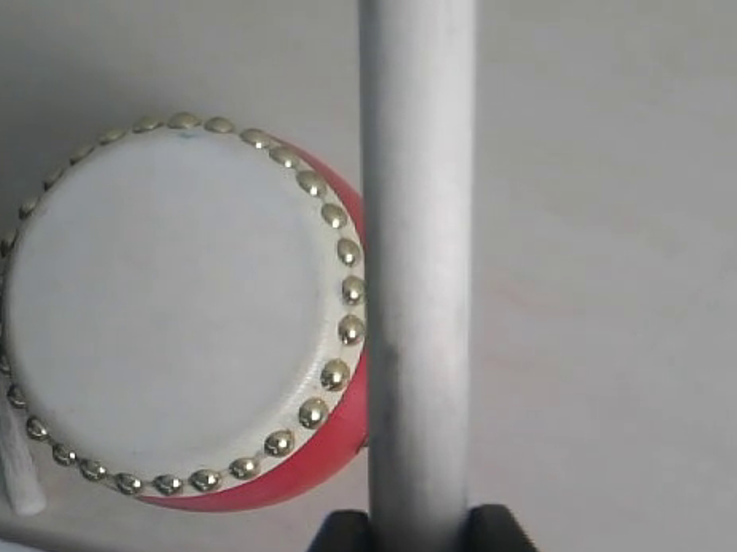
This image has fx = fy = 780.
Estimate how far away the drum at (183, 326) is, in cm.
24.7
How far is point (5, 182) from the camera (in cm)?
37.0
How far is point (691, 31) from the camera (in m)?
0.34
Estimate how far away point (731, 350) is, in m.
0.32
